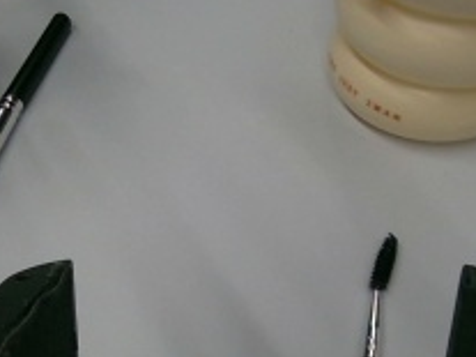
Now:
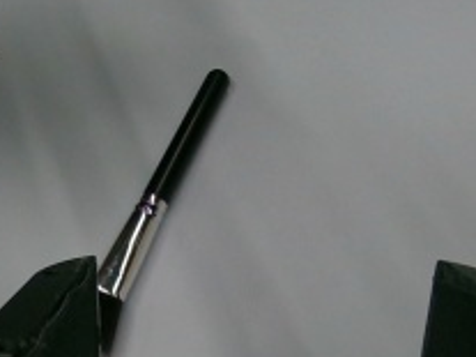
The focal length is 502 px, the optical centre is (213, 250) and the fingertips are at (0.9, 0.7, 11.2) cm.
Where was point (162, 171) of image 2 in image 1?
[16, 81]
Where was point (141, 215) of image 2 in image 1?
[1, 108]
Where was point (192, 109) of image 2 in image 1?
[40, 41]
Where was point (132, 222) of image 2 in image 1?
out of view
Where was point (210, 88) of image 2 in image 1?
[54, 27]
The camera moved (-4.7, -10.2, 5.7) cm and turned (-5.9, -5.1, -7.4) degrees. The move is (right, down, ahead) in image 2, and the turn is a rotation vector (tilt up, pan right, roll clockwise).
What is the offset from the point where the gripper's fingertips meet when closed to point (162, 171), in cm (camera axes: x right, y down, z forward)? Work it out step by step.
Same point in image 1: (16, 81)
Lens distortion: small
Corrected for the turn = (16, 81) rotated by (5.9, 5.1, 7.4) degrees = (85, 5)
Disparity in y = 5 - 171 = -166 px
Pixels from centre = 5 - 250 = -245 px
Depth = (focal length * move down - pixels from centre * move ahead) / disparity = (502 * (-10.2) - (-245) * 5.7) / (-166) = (-5120.4 - (-1396.5)) / (-166) = -3723.9 / (-166) = 22.4 cm
Right of the camera = (x - centre x) * depth / focal length = (162 - 213) * 22.4 / 502 = -2.3 cm
Down from the camera = (y - centre y) * depth / focal length = (171 - 250) * 22.4 / 502 = -3.5 cm
From the fingertips = (right, down, depth) - fingertips = (-2.3, -3.5, 22.4) - (0.9, 0.7, 11.2) = (-3.2, -4.2, 11.2) cm
Is that point where the fingertips would close? no
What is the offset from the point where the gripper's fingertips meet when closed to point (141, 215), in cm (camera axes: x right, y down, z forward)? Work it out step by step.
Same point in image 1: (1, 108)
Lens distortion: small
Corrected for the turn = (1, 108) rotated by (5.9, 5.1, 7.4) degrees = (68, 32)
Disparity in y = 32 - 215 = -183 px
Pixels from centre = 32 - 250 = -218 px
Depth = (focal length * move down - pixels from centre * move ahead) / disparity = (502 * (-10.2) - (-218) * 5.7) / (-183) = (-5120.4 - (-1242.6)) / (-183) = -3877.8 / (-183) = 21.2 cm
Right of the camera = (x - centre x) * depth / focal length = (141 - 213) * 21.2 / 502 = -3.0 cm
Down from the camera = (y - centre y) * depth / focal length = (215 - 250) * 21.2 / 502 = -1.5 cm
From the fingertips = (right, down, depth) - fingertips = (-3.0, -1.5, 21.2) - (0.9, 0.7, 11.2) = (-3.9, -2.2, 10.0) cm
Is that point where the fingertips would close? no
